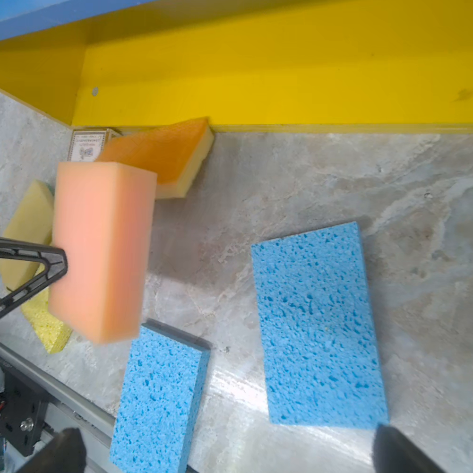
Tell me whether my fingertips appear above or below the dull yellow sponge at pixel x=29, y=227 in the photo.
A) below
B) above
A)
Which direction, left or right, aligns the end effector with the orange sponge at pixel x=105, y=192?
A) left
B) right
A)
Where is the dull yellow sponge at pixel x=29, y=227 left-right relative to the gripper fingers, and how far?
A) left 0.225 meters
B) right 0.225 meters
A)
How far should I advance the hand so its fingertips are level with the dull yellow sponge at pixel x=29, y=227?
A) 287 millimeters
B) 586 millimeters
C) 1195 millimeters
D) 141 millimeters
A)
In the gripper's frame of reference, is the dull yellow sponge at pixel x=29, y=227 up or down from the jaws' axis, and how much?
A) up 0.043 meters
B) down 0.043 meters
B)
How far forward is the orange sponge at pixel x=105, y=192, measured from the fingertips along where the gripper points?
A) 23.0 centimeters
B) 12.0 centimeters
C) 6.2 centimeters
B)
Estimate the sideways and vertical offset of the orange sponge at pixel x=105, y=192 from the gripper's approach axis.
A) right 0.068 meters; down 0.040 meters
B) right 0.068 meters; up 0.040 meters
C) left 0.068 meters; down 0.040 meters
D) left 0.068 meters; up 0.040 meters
D)
